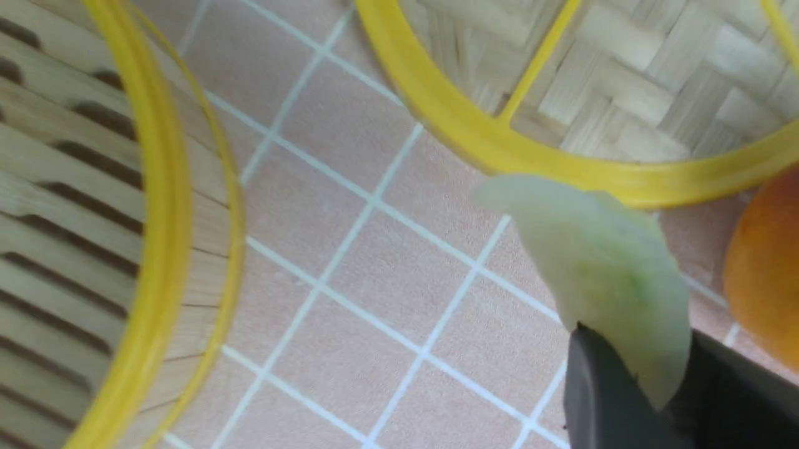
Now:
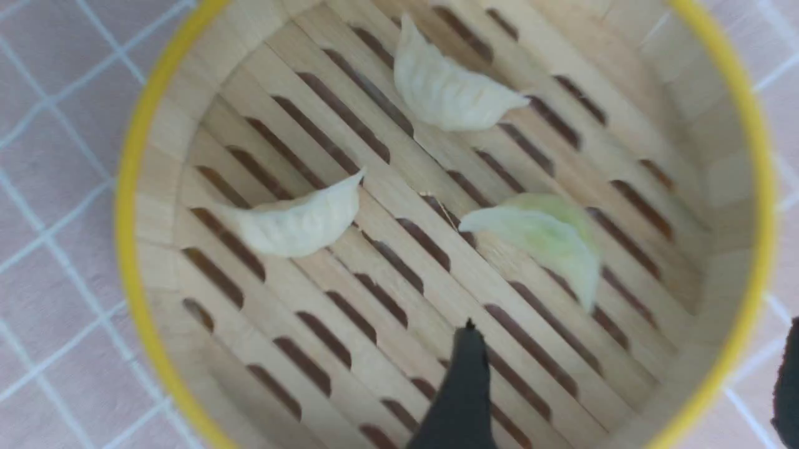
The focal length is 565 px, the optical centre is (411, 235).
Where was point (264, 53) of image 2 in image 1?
out of view
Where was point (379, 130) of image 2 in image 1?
out of view
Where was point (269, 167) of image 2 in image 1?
out of view
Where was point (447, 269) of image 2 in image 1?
out of view
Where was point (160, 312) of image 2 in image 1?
out of view
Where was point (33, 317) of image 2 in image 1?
out of view
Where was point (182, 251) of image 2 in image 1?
out of view
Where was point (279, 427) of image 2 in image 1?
out of view
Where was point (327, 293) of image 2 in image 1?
out of view
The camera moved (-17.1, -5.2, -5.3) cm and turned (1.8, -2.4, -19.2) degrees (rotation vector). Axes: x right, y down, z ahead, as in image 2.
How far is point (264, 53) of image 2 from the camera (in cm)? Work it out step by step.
In image 1: out of view, so can't triangulate
Depth ≈ 26.5 cm
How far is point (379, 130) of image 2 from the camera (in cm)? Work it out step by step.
In image 1: out of view, so can't triangulate
Depth ≈ 25.9 cm
